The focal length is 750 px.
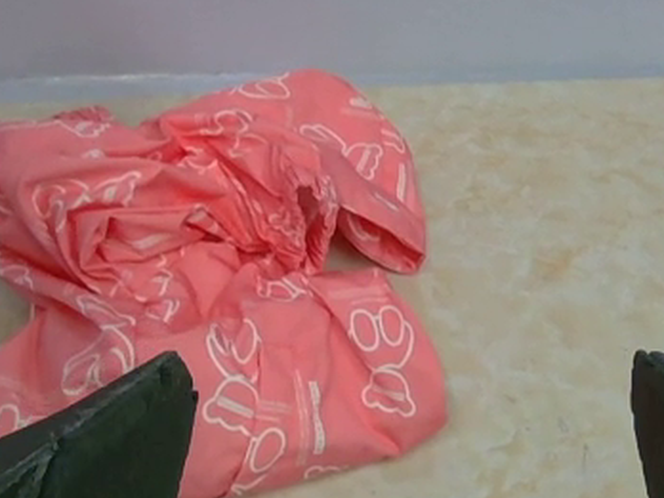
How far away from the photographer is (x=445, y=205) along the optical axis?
0.62m

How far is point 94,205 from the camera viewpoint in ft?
1.40

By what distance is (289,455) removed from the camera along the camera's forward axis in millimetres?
398

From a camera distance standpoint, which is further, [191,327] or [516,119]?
[516,119]

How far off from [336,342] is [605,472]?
0.19m

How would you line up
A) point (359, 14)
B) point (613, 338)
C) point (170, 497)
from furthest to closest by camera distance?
point (359, 14), point (613, 338), point (170, 497)

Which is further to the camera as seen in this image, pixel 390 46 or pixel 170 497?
pixel 390 46

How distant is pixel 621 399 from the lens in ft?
1.61

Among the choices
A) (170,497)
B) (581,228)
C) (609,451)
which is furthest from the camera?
(581,228)

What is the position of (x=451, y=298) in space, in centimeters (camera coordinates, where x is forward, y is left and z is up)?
(54.3, -8.8, -3.7)

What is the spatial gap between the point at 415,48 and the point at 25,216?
429mm

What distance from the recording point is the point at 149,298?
0.43 meters

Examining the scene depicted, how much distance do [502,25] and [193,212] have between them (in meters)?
0.42

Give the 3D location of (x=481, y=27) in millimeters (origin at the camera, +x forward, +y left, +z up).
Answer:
(727, -147, 217)

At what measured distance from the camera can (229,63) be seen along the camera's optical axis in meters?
0.70

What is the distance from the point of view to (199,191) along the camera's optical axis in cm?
46.7

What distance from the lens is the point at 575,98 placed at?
75.5cm

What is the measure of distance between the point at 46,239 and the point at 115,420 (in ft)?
1.12

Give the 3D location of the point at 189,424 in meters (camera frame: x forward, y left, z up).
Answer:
(0.152, 0.028, -0.035)

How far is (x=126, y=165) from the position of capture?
43.9 cm

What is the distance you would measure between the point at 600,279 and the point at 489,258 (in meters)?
0.09

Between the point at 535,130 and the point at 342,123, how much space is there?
0.735ft

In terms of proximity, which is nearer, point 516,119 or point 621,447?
point 621,447
